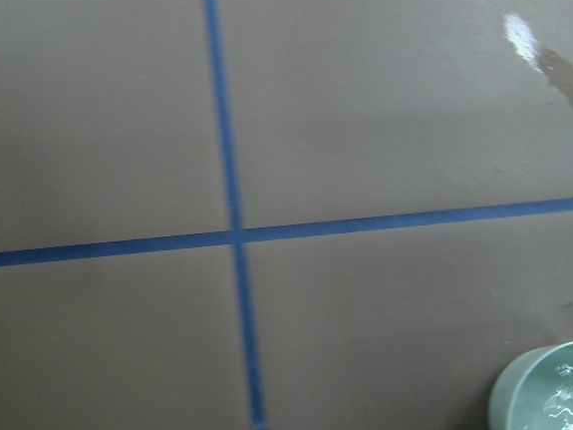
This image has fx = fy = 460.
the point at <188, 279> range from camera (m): 0.324
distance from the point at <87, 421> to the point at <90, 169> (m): 0.172
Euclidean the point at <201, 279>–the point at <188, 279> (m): 0.009
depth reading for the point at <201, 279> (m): 0.325
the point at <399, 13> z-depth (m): 0.364
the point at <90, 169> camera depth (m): 0.329
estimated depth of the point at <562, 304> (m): 0.344
